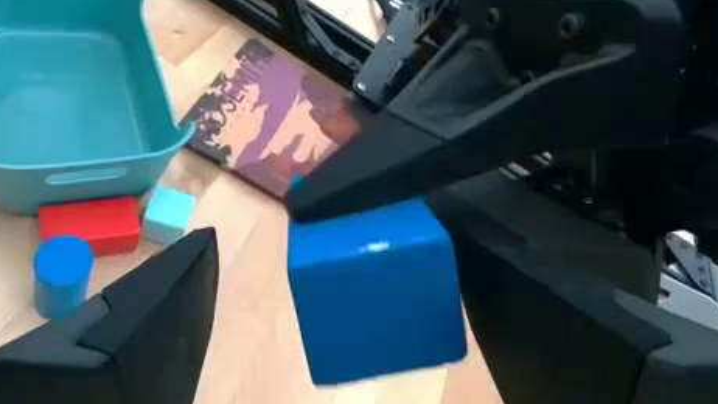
Prompt: Suppose I flip the picture like a mirror. Where does the light cyan block at (167,212) land relative to the blue cube at (379,291): right or left?
Response: Right

Prompt: Considering only the blue cube at (379,291) and the red block at (89,221), is the blue cube at (379,291) in the foreground or the background?
Response: The foreground

Prompt: To push the blue cube at (379,291) closer to the red block at (89,221), which way in the camera image should the gripper shove it, left or right?
Response: Left

Prompt: Leaving out the nearer of the red block at (89,221) and the blue cube at (379,291) to the camera, is the blue cube at (379,291) the one left?
Response: No

Prompt: If this image were displayed mirrored, would the red block at (89,221) show up on the left or right half?
Response: Right

